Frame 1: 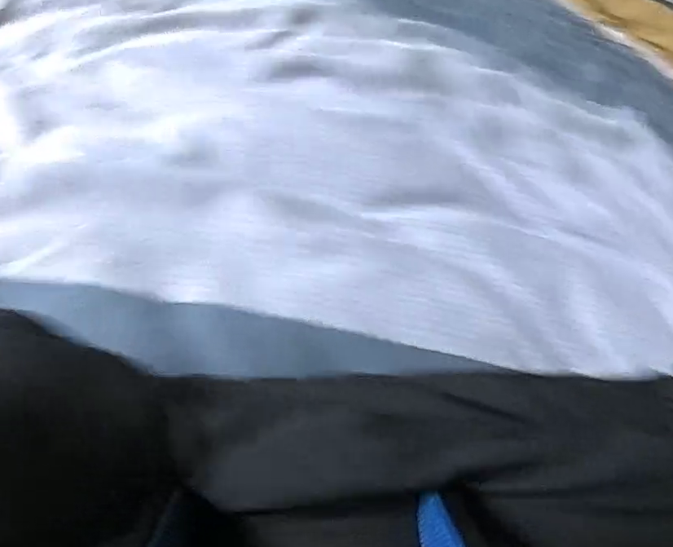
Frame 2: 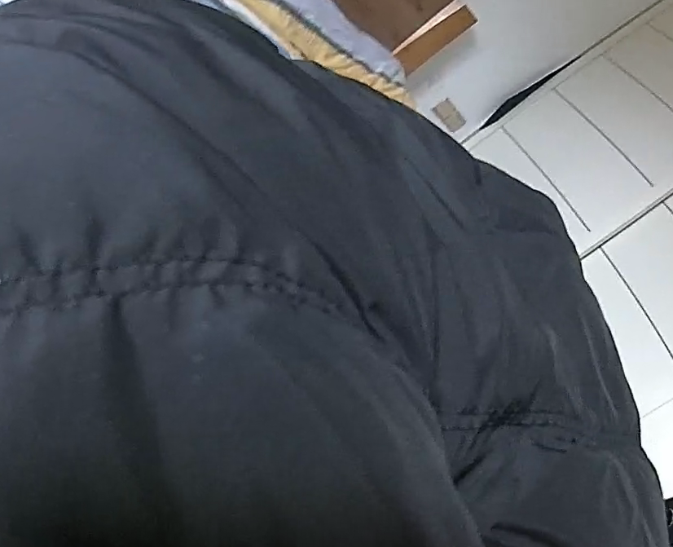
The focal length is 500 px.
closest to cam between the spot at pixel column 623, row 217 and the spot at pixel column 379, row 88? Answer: The nearer one is the spot at pixel column 379, row 88.
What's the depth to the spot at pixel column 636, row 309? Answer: Maybe 141.3 centimeters.
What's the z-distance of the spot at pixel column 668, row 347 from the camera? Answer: It's 129.4 centimeters away.
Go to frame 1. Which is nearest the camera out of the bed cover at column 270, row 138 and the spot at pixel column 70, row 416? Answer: That's the spot at pixel column 70, row 416.
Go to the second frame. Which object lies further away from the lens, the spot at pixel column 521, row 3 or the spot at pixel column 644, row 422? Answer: Probably the spot at pixel column 521, row 3.
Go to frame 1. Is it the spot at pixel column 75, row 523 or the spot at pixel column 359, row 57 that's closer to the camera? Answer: The spot at pixel column 75, row 523 is in front.
